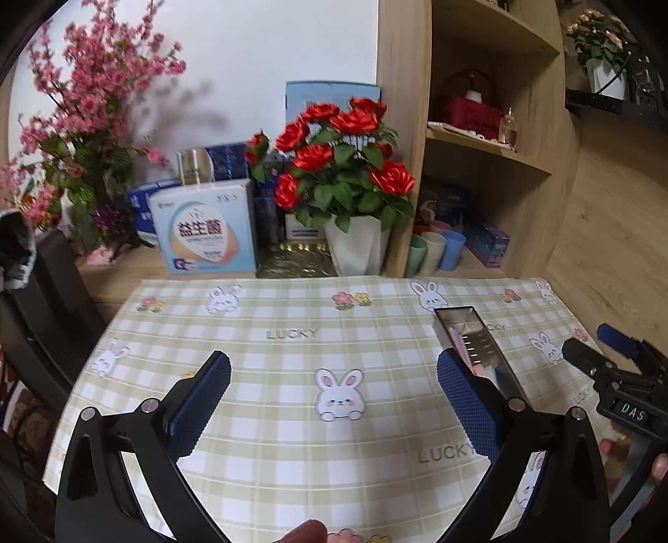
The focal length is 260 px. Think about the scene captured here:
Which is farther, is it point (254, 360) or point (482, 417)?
point (254, 360)

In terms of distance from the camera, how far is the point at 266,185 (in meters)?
0.69

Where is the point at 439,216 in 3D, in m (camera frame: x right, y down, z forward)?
(0.367, -0.212, 0.813)

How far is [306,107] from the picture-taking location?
0.61 m

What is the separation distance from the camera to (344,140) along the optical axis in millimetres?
398

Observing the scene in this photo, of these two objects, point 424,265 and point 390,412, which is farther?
point 424,265

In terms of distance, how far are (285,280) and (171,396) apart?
1.731 ft

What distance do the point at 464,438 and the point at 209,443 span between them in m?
0.36

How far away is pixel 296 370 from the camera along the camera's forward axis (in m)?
0.39

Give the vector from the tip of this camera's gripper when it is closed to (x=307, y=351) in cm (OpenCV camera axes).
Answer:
(-4.2, 9.0, 29.6)

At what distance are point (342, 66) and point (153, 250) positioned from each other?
0.89 m

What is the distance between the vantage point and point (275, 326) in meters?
0.47

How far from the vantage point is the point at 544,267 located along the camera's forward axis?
0.62 meters

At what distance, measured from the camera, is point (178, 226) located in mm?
566

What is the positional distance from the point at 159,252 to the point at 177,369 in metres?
0.58

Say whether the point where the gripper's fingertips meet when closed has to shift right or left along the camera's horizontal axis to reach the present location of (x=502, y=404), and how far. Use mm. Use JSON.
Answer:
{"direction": "right", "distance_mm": 58}

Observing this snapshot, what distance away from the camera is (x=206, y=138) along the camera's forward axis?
0.70m

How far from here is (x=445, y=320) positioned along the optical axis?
47.6 centimetres

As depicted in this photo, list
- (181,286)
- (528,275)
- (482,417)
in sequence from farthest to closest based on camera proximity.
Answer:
1. (528,275)
2. (181,286)
3. (482,417)

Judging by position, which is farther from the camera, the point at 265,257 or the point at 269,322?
the point at 265,257

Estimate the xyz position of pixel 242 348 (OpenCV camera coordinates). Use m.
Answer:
(-0.156, 0.123, 0.419)

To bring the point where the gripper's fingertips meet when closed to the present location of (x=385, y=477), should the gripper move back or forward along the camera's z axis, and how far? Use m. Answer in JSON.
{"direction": "forward", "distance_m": 0.116}

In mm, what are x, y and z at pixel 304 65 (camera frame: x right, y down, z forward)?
(-85, -655, 592)

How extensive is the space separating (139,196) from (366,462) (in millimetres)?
981

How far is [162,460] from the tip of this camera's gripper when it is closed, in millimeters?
99

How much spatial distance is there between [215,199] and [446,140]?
1.724 feet

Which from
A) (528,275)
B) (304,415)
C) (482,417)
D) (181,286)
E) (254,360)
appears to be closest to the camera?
(482,417)
